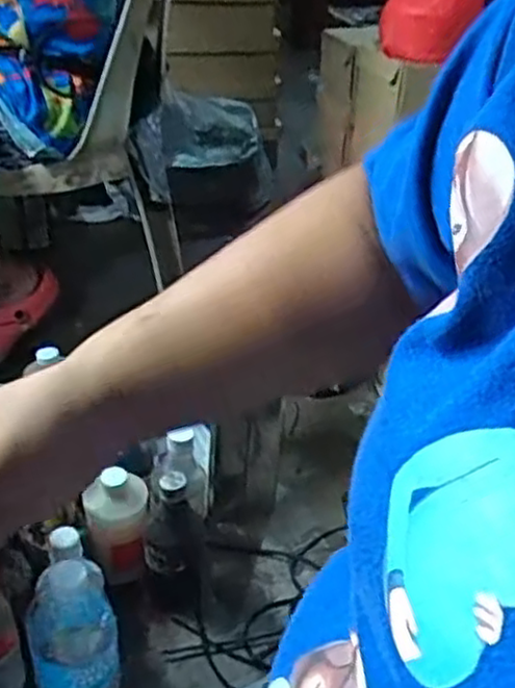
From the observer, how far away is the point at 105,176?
1038 millimetres

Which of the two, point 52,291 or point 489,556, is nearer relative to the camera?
point 489,556

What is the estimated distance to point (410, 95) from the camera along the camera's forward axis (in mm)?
1049

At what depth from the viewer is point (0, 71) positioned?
0.898 metres

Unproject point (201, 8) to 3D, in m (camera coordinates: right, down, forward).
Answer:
(-0.127, -0.755, 1.649)

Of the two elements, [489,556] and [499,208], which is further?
[499,208]

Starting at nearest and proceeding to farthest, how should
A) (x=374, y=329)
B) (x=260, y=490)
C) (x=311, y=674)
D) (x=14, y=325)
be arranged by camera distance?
(x=311, y=674), (x=374, y=329), (x=260, y=490), (x=14, y=325)

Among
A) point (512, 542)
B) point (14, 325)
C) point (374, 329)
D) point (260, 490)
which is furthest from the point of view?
point (14, 325)

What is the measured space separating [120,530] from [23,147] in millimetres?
500

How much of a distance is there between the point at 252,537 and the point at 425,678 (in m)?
0.823

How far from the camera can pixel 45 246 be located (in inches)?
62.99

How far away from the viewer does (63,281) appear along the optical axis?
141.1 centimetres

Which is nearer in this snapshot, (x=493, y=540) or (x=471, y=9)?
(x=493, y=540)

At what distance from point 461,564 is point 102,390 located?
0.206 meters

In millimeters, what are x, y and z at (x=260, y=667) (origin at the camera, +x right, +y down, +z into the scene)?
(3, 363, 826)

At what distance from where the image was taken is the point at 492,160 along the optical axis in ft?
0.651

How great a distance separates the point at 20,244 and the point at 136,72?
0.683 meters

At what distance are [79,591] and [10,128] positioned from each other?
589 mm

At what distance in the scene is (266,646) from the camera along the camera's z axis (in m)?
0.841

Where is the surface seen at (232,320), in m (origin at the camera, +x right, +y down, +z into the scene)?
(-0.012, -0.012, 0.358)

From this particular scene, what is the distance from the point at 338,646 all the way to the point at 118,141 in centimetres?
90.4

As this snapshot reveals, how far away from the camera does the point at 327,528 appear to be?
0.983 meters

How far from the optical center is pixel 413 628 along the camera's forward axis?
0.168m
